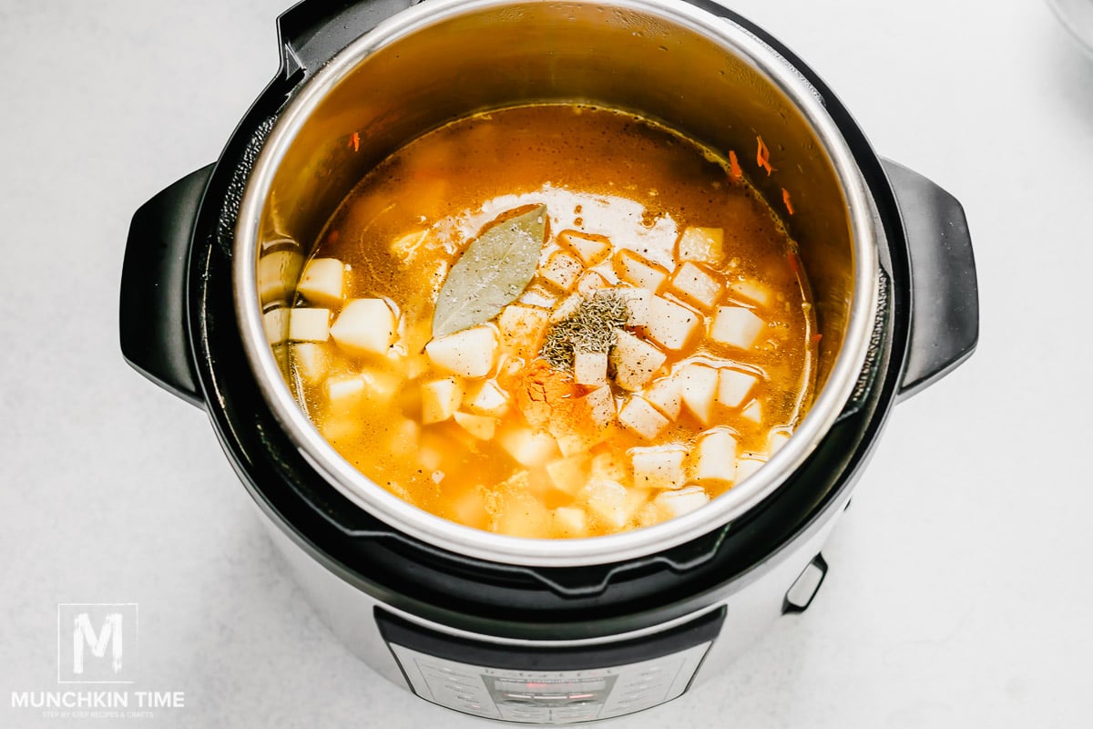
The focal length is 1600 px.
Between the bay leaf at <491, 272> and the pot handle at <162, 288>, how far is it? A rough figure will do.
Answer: The distance is about 15 cm.
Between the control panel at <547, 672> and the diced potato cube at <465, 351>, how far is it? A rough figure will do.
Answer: The distance is about 14 cm.
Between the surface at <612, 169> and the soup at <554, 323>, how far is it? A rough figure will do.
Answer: The distance is about 9 cm.
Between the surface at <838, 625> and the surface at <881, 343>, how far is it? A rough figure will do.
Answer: The distance is about 21 cm.
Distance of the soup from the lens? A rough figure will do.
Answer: It's 67 cm away.
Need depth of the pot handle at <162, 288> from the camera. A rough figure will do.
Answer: Somewhere near 59 cm.
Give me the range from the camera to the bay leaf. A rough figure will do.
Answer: Close to 68 cm.
